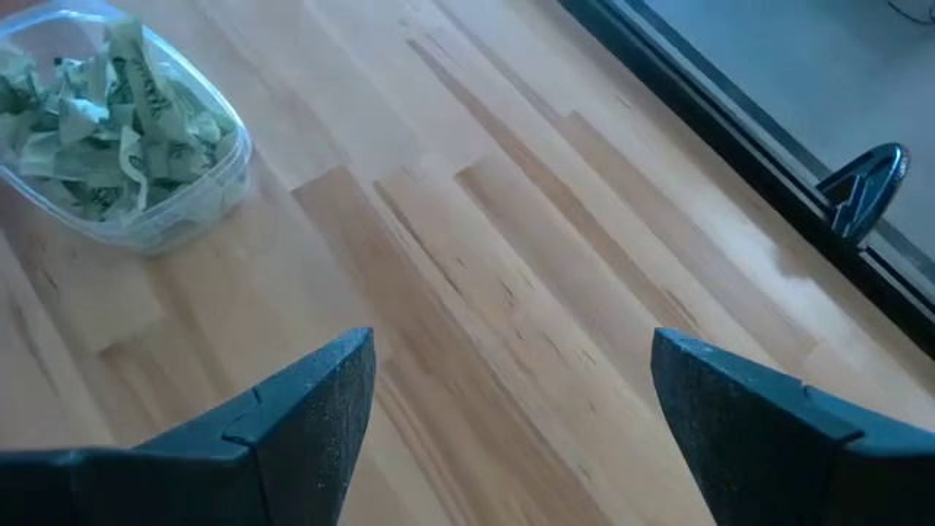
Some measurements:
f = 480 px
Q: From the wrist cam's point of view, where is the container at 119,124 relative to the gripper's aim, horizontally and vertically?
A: 18.6 cm left, 3.9 cm up.
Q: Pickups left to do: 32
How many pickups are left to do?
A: There are 32 pickups left to do.
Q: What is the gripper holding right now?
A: Nothing
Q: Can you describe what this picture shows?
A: Two dark gripper jaws are open over a wooden surface, with a clear plastic container of crumpled green and white printed wrappers or papers at the upper left and a black frame edge at the upper right.
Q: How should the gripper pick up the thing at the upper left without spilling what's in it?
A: Grip it gently by the rim or sides and keep it level so the contents stay inside.
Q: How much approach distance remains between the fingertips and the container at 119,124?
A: Around 14.3 cm.
